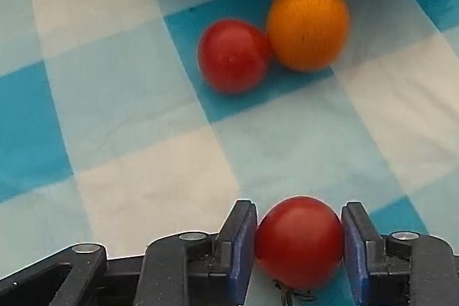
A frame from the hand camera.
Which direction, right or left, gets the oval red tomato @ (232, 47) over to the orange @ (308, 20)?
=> right
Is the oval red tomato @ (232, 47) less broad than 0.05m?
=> Yes.
